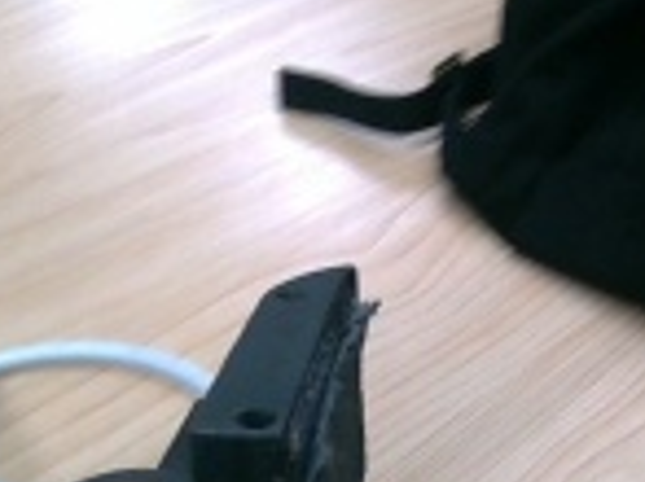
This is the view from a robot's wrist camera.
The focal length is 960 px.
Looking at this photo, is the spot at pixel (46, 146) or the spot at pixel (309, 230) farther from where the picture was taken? the spot at pixel (46, 146)
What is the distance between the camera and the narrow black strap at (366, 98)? 36.7 cm
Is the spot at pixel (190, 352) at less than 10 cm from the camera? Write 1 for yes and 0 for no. 0
